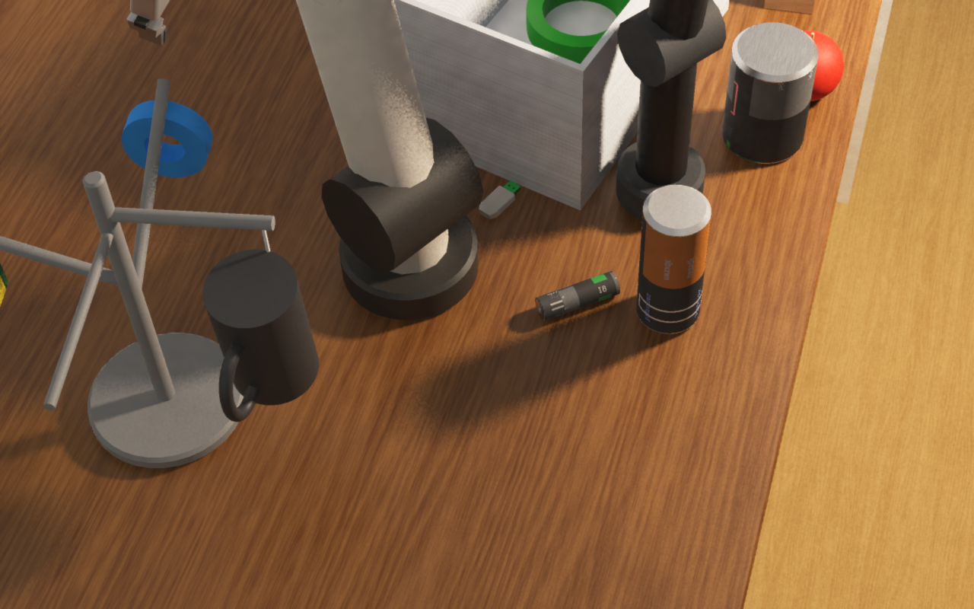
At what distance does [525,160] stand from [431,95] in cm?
10.1

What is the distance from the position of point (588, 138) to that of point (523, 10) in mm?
266

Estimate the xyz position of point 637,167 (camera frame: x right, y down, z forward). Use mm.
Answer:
(131, -119, 1403)

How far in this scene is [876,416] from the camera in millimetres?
2101

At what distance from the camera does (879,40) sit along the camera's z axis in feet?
6.81

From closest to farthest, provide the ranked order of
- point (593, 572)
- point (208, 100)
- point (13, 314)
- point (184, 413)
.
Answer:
point (593, 572) → point (184, 413) → point (13, 314) → point (208, 100)

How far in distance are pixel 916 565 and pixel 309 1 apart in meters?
1.17

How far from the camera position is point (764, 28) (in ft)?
4.61

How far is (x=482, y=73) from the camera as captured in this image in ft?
4.48

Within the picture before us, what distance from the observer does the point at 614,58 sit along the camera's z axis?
1.35 meters

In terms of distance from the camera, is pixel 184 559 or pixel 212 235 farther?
pixel 212 235

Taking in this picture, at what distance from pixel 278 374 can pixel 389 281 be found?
20.6 centimetres

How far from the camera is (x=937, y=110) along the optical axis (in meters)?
2.43

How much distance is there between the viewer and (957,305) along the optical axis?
7.240 ft

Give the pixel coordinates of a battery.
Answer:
[577,295]

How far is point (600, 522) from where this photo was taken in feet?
4.05

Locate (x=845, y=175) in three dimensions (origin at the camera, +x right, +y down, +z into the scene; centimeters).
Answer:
(50.8, -18.3, 228.3)

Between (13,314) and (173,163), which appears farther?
(13,314)
